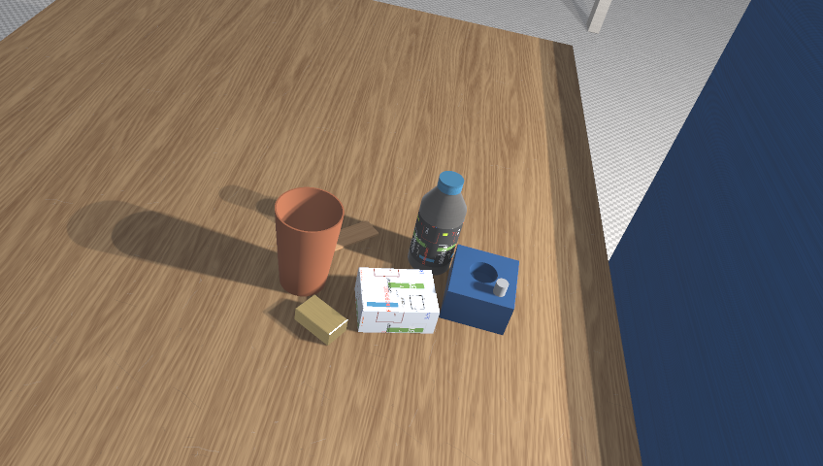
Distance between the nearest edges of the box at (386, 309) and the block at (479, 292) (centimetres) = 1
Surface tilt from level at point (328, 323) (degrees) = 0
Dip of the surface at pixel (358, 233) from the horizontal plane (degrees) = 0
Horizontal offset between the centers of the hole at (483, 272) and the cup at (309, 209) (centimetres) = 21
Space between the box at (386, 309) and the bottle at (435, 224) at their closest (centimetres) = 3
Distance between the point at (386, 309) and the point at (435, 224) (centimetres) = 12
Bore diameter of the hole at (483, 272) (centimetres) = 4
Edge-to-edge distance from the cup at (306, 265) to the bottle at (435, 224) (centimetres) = 10
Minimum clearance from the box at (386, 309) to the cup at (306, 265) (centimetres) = 3
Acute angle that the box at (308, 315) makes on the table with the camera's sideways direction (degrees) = 38
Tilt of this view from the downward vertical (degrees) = 48
